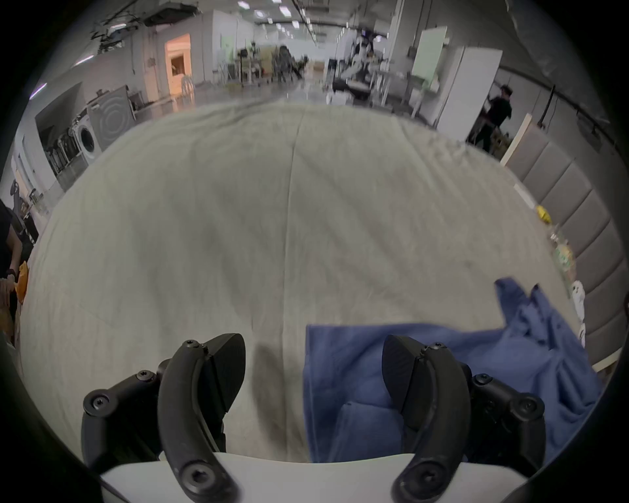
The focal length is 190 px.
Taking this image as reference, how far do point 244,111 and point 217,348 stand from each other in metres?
0.550

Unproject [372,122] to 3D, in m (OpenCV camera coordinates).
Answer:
(0.159, -0.355, 0.415)

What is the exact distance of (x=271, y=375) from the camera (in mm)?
103

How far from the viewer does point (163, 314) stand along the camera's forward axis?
11.3cm

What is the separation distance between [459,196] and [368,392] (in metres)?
0.341

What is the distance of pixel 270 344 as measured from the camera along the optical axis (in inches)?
4.53

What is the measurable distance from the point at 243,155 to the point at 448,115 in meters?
3.386

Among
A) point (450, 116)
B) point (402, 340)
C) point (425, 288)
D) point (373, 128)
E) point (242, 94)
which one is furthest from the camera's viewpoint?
point (242, 94)

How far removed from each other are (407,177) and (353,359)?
271 mm

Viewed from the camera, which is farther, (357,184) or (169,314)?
(357,184)

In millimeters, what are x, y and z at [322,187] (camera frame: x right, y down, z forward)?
(10, -78, 214)

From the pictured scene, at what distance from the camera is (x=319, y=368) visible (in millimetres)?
107

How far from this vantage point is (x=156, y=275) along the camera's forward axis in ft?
0.423

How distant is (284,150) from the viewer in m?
0.262

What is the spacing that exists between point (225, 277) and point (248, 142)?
0.253m

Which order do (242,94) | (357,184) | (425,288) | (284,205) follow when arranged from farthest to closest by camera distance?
(242,94) → (357,184) → (284,205) → (425,288)

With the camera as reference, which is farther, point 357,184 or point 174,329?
point 357,184

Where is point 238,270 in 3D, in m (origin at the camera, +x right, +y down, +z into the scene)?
(-0.062, 0.014, 0.144)

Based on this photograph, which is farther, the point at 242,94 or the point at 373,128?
the point at 242,94

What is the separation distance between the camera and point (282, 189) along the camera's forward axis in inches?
8.08

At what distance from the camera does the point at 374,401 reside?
0.094 meters

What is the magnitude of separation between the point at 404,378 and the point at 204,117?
64.4 cm

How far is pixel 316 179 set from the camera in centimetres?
22.2
